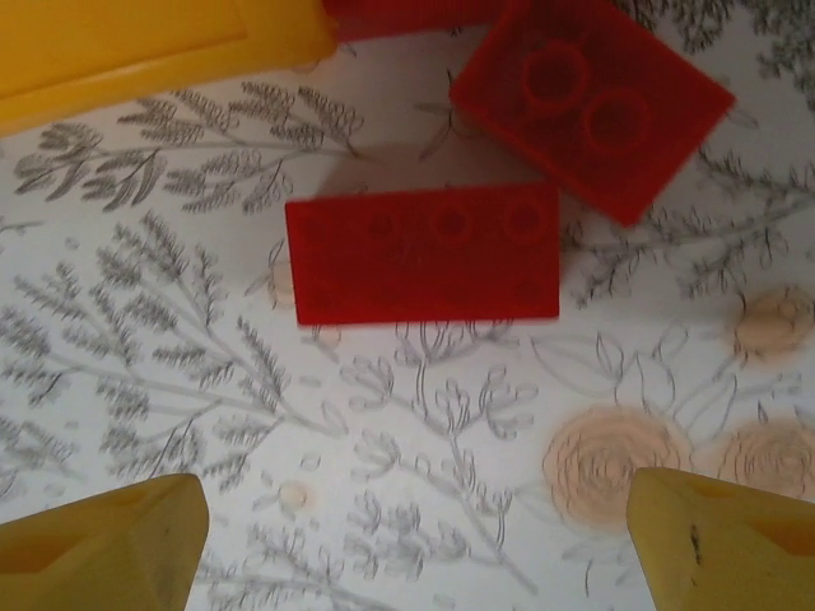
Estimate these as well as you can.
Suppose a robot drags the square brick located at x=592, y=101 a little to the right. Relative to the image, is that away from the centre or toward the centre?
away from the centre
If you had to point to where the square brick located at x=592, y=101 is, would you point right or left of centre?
right
